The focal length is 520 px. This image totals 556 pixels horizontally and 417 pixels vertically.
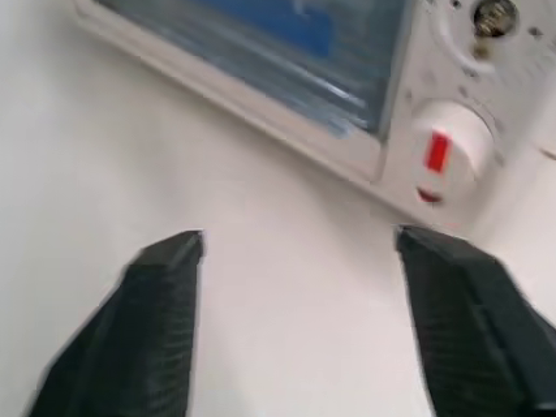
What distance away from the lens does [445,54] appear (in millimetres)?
189

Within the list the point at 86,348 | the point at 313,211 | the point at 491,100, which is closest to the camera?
the point at 86,348

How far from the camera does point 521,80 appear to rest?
17.7 cm

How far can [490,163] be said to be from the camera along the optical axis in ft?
0.673

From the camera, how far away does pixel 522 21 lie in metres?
0.164

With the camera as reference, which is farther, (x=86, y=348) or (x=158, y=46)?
(x=158, y=46)

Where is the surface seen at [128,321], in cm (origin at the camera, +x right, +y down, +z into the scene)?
(-2.0, 1.5, 6.8)

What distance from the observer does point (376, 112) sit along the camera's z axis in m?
0.243

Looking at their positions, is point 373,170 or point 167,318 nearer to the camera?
point 167,318

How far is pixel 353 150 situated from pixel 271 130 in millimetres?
53

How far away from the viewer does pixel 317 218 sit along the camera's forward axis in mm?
280

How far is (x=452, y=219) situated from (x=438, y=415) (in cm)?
17.0

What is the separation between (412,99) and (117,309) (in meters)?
0.171

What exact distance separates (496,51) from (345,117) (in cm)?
8.7

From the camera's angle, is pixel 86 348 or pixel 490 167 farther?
pixel 490 167

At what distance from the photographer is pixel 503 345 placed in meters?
0.062

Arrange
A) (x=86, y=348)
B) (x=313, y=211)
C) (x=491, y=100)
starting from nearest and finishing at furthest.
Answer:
1. (x=86, y=348)
2. (x=491, y=100)
3. (x=313, y=211)

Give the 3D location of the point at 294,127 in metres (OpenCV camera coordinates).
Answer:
(0.009, -0.042, 0.265)

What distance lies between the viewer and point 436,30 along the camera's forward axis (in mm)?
185

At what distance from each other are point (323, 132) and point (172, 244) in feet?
0.581

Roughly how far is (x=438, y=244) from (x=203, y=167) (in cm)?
23.4

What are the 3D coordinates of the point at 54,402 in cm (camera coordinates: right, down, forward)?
(-2.6, 2.3, 6.1)

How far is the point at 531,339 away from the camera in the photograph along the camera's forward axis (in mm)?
63
